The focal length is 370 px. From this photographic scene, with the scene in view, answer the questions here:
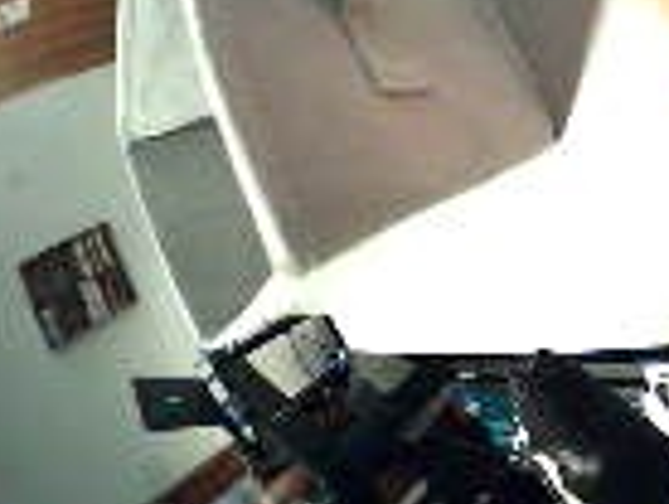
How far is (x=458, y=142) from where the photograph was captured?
121 mm

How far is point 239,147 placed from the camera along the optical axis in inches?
3.34

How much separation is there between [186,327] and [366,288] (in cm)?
230.0

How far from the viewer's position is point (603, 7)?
0.372 feet

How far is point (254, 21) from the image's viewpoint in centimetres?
9.4

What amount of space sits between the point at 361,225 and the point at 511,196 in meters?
0.149

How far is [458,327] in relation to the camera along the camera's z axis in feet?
0.984

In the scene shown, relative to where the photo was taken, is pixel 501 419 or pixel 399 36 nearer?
pixel 399 36

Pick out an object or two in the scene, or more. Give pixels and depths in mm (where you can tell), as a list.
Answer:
- grey fabric container (201, 31): 87 mm
- white table (652, 196): 129 mm
- brown door (12, 50)

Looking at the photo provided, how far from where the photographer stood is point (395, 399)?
0.884 meters

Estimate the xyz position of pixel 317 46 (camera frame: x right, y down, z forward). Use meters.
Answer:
(-0.009, -0.059, 0.103)

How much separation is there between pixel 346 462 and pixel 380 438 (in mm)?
98

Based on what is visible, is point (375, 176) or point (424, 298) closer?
point (375, 176)

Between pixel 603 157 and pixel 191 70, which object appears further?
pixel 191 70

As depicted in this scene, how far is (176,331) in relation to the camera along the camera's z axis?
2.396 meters

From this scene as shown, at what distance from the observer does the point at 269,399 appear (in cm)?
109.2

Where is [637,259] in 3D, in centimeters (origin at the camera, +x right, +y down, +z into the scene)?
(15.6, 0.7, 14.8)

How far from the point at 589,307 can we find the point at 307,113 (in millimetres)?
198
